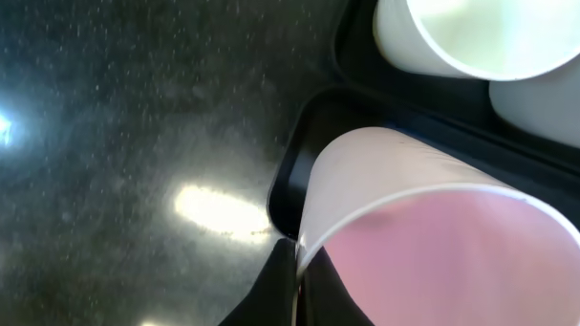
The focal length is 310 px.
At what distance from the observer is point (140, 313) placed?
21.4 cm

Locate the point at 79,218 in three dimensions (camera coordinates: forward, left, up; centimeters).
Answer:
(20.4, 14.2, -3.7)

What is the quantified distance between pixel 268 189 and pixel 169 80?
0.09m

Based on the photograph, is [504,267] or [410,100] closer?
[504,267]

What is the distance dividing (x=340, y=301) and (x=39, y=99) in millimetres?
226

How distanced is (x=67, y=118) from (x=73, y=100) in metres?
0.01

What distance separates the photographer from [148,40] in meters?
0.19

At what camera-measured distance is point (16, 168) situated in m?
0.20

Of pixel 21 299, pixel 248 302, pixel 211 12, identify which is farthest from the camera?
pixel 21 299

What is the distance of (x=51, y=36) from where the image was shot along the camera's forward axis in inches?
7.41

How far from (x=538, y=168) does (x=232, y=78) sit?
7.73 inches

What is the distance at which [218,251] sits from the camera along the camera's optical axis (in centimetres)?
20.9

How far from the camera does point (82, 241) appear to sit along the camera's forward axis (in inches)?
8.11

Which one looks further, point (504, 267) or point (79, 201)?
point (79, 201)

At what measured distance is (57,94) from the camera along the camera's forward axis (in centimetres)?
19.3

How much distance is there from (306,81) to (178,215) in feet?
0.40

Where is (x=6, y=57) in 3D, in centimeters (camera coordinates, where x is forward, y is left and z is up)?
(19.0, 18.0, 6.7)

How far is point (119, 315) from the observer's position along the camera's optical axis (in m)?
0.21

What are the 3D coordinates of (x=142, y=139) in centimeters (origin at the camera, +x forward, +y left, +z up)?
(19.8, 9.5, 1.5)

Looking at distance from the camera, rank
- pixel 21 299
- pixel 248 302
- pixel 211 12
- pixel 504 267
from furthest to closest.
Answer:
1. pixel 21 299
2. pixel 211 12
3. pixel 504 267
4. pixel 248 302

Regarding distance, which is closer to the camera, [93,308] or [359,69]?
[359,69]

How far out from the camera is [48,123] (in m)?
0.20
